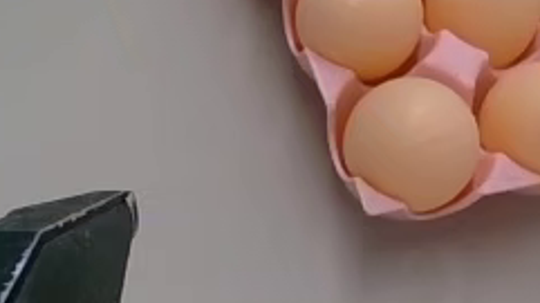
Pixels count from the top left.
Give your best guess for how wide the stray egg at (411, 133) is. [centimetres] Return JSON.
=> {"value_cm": 3.7}
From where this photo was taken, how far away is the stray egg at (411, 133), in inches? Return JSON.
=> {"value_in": 9.5}
